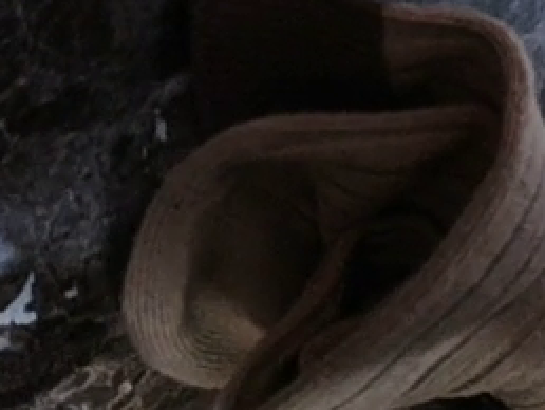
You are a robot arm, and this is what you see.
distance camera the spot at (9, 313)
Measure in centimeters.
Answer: Approx. 10.3 centimeters
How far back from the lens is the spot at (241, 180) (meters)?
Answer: Approx. 0.106 meters
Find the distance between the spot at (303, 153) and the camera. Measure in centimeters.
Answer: Approx. 10.0 centimeters
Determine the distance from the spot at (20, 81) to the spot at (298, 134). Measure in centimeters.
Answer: Approx. 3.8 centimeters
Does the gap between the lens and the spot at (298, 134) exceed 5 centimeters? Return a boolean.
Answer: True
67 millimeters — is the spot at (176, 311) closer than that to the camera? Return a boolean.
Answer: False
